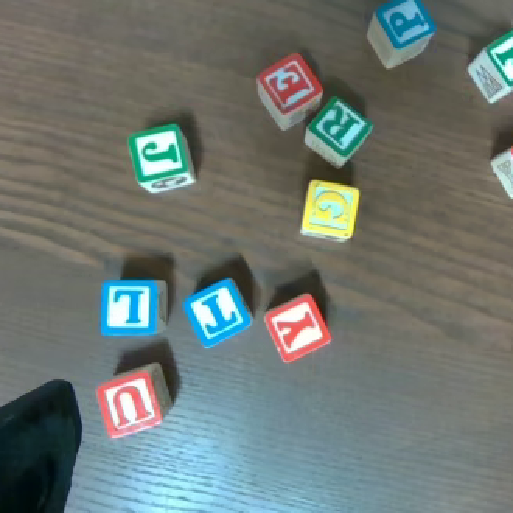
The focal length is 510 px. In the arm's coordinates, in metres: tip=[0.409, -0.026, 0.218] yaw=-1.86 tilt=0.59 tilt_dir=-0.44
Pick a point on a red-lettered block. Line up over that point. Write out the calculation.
Red-lettered block: at (297, 325)
Where the gripper would land: (279, 335)
Offset right in the image ≈ 0.011 m
Offset up in the image ≈ 0.006 m
Image right, in the arm's axes = (cos(yaw), sin(yaw)) = (cos(-1.86), sin(-1.86)) = (-0.285, -0.958)
Image up, in the arm's axes = (-sin(yaw), cos(yaw)) = (0.958, -0.285)
Move = offset right × image right + offset up × image up = 0.011 × (-0.285, -0.958) + 0.006 × (0.958, -0.285) = (0.003, -0.012) m
Goal = tip + move = (0.409, -0.026) + (0.003, -0.012) = (0.412, -0.038) m
Length of the move = √(0.003² + (-0.012)²) = 0.012 m
Lined up already (within 0.02 m)? 0.012 < 0.02, so yes
